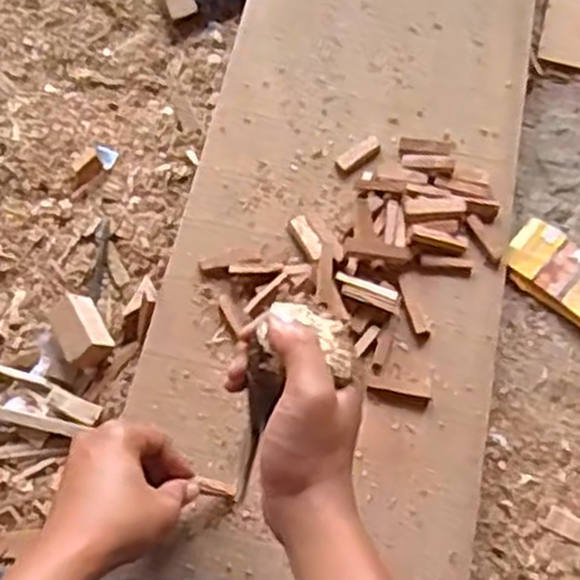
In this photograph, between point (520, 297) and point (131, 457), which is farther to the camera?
point (520, 297)

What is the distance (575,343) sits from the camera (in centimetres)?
72.1

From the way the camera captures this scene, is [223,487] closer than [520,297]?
Yes

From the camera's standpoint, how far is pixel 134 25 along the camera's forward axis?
864 mm

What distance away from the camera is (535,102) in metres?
0.837

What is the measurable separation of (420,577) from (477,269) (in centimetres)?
25.4

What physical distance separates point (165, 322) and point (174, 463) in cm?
13.1

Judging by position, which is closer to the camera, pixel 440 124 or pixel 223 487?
pixel 223 487

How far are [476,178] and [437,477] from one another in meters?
0.263

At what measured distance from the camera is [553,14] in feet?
2.885

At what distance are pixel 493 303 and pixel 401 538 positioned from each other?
210mm

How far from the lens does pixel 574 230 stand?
2.525ft

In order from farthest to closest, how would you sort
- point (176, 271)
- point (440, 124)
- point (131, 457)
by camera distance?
point (440, 124)
point (176, 271)
point (131, 457)

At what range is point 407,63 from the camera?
30.69 inches

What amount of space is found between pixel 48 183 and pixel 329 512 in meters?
0.487

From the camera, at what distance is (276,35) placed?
2.560ft

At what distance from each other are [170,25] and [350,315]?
0.400 metres

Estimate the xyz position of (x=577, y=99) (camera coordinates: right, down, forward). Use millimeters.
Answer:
(284, -190, 834)

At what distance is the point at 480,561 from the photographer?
65.2 centimetres

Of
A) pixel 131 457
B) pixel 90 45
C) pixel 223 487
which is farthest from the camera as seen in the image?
pixel 90 45

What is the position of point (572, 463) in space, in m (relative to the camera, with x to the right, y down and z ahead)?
(0.227, 0.140, 0.683)

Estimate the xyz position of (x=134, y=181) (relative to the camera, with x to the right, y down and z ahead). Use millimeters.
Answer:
(-149, -103, 772)

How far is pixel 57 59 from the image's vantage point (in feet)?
2.767
